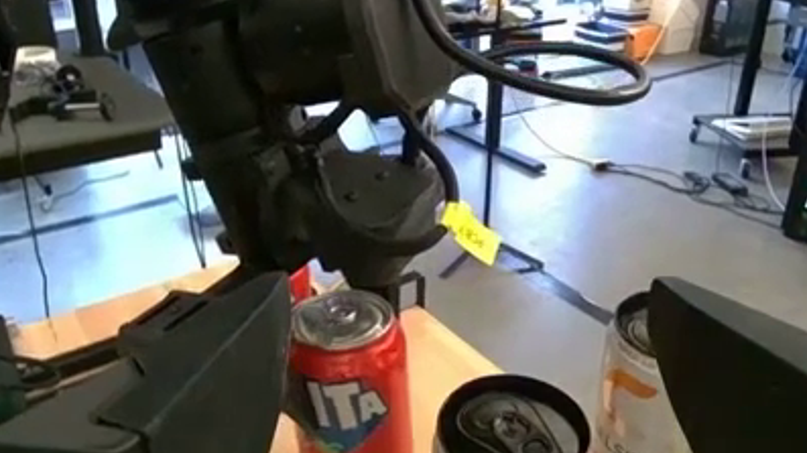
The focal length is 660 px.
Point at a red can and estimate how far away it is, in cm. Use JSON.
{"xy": [346, 336], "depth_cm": 32.3}
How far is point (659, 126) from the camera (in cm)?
408.2
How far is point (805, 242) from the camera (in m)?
2.77
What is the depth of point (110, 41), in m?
0.30
